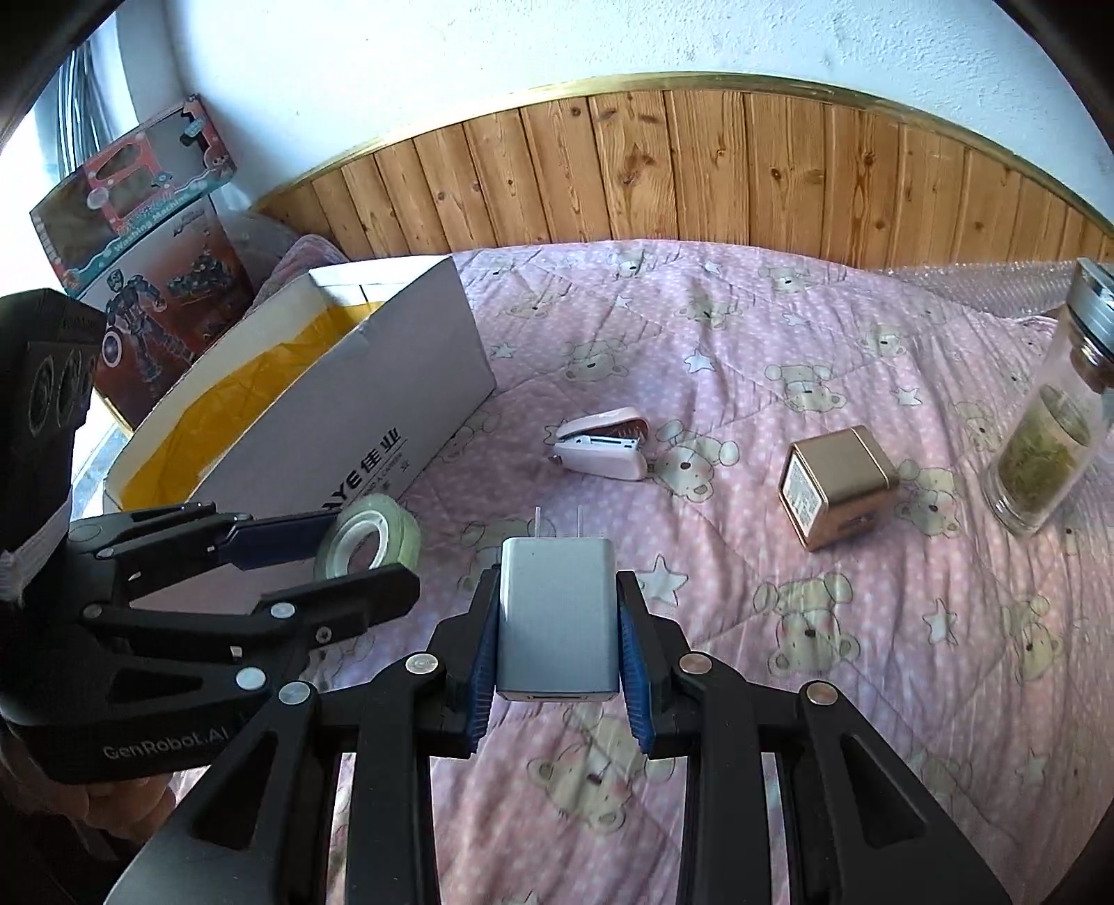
Operator: More than 70 mm wide: is that true of the charger?
A. Yes
B. No
Robot: B.
Operator: Need depth of the charger from the camera.
A. 62 mm
B. 102 mm
Robot: B.
Operator: Is the pink stapler more than 40 mm wide, edge to edge?
A. No
B. Yes
Robot: B.
Operator: Which is further off, the pink stapler or the tape roll?
A. the pink stapler
B. the tape roll
Robot: A.
